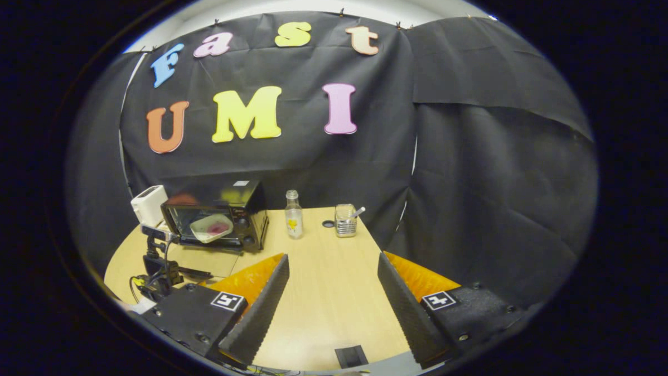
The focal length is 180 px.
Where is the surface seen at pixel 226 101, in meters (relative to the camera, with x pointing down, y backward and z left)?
(-0.481, -0.655, 0.523)

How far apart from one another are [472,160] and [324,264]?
28.32 inches

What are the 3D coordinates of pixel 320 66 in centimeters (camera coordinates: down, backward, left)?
(-69.1, -69.4, 6.0)

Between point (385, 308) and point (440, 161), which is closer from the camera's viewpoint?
point (385, 308)

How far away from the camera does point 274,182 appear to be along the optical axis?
2.687 ft

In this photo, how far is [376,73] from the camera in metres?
0.739

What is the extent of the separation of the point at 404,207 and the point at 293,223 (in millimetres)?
727

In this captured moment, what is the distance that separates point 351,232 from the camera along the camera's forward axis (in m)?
0.620

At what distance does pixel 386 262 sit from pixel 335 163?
759mm

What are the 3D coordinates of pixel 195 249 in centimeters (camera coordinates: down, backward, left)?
(25.3, -46.0, 49.6)

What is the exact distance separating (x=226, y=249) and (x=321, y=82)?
0.902m

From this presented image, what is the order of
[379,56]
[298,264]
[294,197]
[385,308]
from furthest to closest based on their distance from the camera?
[379,56], [294,197], [298,264], [385,308]

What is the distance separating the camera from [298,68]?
2.243 feet

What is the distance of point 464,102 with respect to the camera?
1.746 ft

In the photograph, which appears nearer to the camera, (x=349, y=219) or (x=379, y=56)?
(x=349, y=219)

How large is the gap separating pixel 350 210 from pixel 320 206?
282mm

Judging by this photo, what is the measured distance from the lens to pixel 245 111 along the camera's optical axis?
69.9 cm

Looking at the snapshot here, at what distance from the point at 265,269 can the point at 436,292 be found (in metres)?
0.117

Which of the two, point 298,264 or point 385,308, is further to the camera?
point 298,264

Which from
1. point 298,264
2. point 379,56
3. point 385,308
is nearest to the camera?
point 385,308

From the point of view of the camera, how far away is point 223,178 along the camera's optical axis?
759mm

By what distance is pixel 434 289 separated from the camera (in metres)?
0.078

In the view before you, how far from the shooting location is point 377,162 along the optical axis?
0.896m
